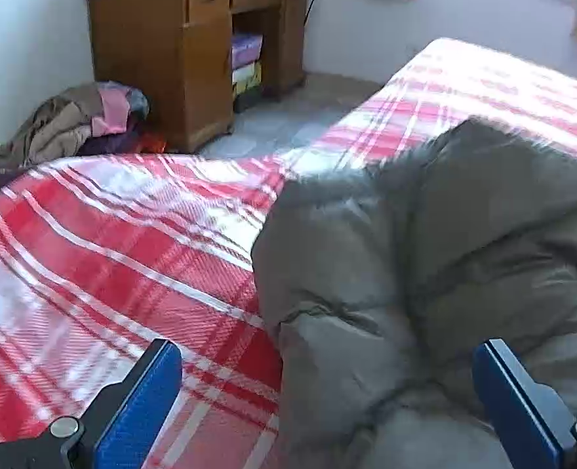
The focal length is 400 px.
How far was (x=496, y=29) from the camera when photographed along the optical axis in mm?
1667

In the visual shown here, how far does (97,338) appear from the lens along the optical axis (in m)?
0.243

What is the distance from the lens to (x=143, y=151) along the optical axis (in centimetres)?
147.8

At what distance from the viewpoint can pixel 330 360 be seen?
0.161m

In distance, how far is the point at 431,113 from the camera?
1.961ft

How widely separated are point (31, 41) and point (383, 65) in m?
1.714

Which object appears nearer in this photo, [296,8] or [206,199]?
[206,199]

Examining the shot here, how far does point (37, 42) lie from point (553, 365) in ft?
5.523

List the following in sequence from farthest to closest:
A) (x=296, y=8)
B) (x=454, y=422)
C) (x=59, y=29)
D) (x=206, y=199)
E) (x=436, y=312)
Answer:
(x=296, y=8) > (x=59, y=29) > (x=206, y=199) > (x=436, y=312) > (x=454, y=422)

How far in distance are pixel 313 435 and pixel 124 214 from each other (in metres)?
0.260

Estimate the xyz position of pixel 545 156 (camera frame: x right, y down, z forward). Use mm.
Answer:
(142, -44, 193)

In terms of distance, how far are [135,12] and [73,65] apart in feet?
1.158

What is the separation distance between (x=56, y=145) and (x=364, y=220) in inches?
53.77

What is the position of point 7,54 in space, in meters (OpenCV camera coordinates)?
(-1.013, -0.631, 1.102)

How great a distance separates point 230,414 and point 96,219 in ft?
0.720

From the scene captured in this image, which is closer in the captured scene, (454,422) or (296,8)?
(454,422)

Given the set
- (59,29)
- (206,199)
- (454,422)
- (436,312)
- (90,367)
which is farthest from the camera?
(59,29)

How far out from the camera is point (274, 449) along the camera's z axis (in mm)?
185

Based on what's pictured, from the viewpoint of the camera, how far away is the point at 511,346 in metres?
0.151

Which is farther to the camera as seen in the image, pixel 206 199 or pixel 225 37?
pixel 225 37

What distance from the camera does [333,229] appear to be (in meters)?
0.200

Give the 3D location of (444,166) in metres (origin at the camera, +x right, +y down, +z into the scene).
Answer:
(0.080, -0.036, 0.199)

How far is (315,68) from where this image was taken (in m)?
2.216
